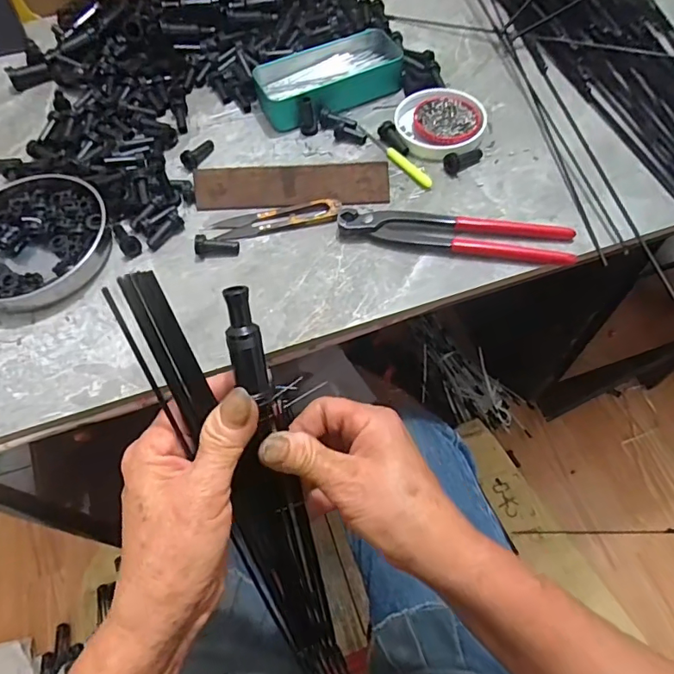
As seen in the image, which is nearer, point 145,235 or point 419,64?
point 145,235

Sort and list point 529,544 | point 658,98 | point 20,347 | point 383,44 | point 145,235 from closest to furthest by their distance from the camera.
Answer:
point 20,347
point 145,235
point 658,98
point 383,44
point 529,544

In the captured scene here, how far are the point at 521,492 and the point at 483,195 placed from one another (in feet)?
2.746

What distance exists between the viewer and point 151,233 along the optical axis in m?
0.461

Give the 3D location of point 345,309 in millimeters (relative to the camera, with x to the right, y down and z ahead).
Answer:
(7, -22, 414)

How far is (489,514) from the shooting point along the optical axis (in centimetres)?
48.7

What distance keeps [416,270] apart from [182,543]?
28.7 centimetres

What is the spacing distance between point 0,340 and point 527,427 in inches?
41.50

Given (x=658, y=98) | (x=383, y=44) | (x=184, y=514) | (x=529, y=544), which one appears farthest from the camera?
(x=529, y=544)

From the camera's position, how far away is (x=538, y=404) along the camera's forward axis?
1.162m

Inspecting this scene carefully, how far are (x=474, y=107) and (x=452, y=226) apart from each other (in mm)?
162

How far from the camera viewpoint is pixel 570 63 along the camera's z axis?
1.853ft

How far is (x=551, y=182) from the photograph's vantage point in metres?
0.473

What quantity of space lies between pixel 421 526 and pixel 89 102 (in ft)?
1.901

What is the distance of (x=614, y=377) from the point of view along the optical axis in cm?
122.1

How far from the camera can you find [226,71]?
1.886 ft

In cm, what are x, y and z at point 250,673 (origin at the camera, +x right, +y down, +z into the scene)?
(-7.9, 30.7, 45.8)

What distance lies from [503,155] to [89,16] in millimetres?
535

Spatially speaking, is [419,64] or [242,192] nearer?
[242,192]

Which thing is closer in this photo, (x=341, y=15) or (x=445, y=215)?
(x=445, y=215)

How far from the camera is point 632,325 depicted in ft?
3.682

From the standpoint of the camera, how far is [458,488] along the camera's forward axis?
0.494 metres

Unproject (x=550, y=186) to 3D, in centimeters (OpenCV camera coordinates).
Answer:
(19.9, -14.1, 46.9)
